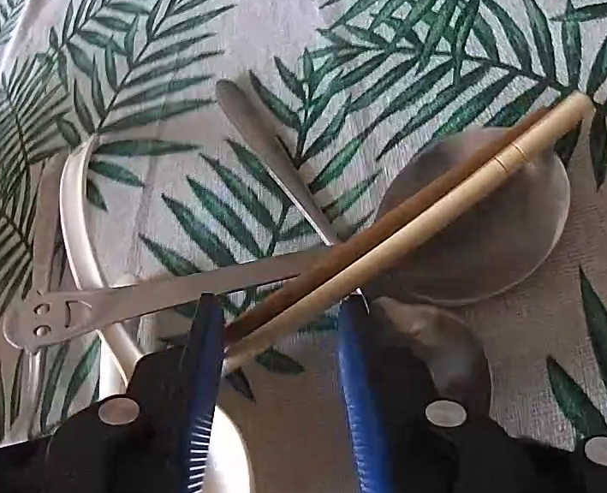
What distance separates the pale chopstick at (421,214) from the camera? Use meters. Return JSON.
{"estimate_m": 0.111}
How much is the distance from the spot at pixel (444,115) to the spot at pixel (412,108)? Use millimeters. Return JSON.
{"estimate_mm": 10}
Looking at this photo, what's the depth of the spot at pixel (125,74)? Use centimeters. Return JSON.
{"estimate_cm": 20.9}
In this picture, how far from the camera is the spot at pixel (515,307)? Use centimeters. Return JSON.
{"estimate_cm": 11.6}
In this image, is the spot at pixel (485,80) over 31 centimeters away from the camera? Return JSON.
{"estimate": false}
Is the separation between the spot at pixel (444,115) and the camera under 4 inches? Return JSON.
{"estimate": false}
